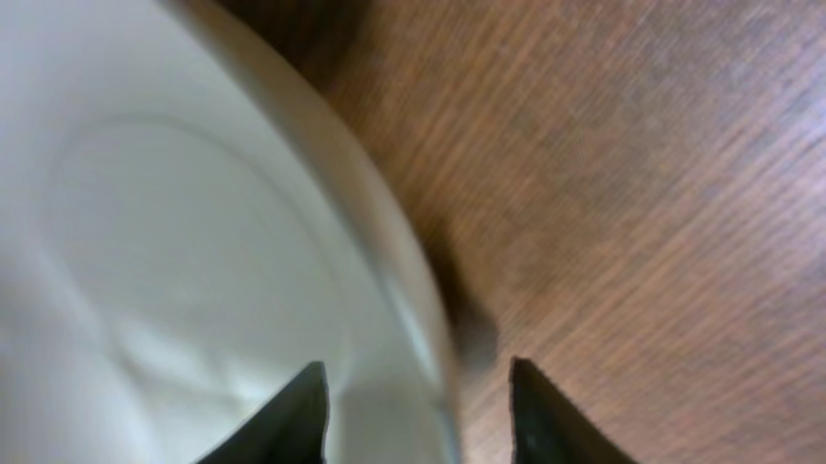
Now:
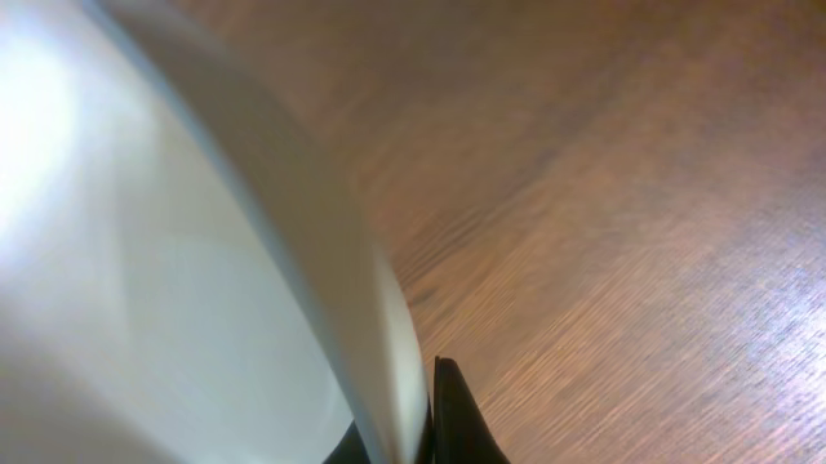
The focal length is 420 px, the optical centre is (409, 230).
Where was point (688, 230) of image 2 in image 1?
[820, 145]
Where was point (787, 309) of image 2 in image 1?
out of view
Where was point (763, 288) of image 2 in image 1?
out of view
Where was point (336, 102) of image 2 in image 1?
out of view
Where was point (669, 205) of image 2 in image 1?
[759, 72]
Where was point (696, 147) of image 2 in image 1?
out of view
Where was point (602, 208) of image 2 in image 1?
[545, 113]
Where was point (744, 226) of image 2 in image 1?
out of view
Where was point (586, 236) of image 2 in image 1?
[511, 198]
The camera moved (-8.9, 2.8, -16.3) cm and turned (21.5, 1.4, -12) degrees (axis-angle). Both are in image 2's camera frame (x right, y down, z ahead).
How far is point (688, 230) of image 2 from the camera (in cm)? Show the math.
Same point in image 1: (820, 145)
Lens distortion: small
Without the rotation = (820, 145) rotated by (-21.5, -1.4, 12) degrees = (806, 391)
Disparity in y = 391 - 230 = 161 px
Pixels from centre = 391 - 230 = 161 px
Depth = (focal length * move down - pixels from centre * move ahead) / disparity = (420 * 2.8 - 161 * (-16.3)) / 161 = (1176 - (-2624.3)) / 161 = 3800.3 / 161 = 23.6 cm
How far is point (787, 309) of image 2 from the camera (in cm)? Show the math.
Same point in image 1: out of view, so can't triangulate
Estimated depth ~ 21.9 cm
